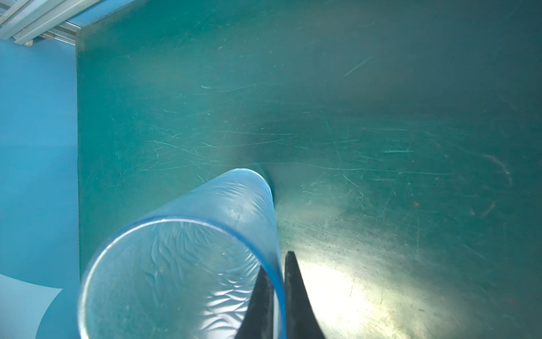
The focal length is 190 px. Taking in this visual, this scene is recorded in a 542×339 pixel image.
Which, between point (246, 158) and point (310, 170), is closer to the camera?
point (310, 170)

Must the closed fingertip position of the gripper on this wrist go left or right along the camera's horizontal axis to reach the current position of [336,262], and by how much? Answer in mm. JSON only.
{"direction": "right", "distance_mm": 61}

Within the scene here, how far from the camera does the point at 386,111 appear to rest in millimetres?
159

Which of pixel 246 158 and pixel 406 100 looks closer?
pixel 406 100

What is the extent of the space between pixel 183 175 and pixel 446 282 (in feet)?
0.975

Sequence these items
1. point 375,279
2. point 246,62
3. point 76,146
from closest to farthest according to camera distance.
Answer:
point 375,279, point 246,62, point 76,146

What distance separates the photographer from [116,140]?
35.4 cm

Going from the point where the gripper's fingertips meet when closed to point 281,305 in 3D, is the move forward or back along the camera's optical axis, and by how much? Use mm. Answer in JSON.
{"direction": "back", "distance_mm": 24}

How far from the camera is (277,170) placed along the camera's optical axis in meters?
0.206

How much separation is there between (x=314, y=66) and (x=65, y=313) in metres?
0.736

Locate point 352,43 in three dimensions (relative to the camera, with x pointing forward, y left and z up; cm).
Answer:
(16.9, -7.0, 9.3)

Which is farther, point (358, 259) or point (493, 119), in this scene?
point (358, 259)

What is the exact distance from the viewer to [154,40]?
0.965 feet

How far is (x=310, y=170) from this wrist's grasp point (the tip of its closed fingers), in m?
0.109

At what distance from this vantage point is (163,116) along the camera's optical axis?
29.0cm

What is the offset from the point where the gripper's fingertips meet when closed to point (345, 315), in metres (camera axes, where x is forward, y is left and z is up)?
(0.085, -0.070, -0.090)

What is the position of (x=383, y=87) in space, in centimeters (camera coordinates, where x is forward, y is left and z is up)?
(15.9, -9.2, 5.4)

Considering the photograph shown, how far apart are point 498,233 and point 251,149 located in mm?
208

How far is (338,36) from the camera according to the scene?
0.571 ft

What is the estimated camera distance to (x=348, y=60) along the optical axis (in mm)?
171

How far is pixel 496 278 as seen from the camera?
0.133 meters

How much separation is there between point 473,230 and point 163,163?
1.153 feet

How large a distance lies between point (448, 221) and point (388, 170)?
0.052 metres

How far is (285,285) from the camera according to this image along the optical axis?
7.3cm

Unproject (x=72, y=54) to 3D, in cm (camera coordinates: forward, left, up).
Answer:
(42.3, 44.7, 21.1)

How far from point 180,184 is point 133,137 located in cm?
13.6

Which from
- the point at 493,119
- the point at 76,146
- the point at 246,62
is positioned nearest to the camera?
the point at 493,119
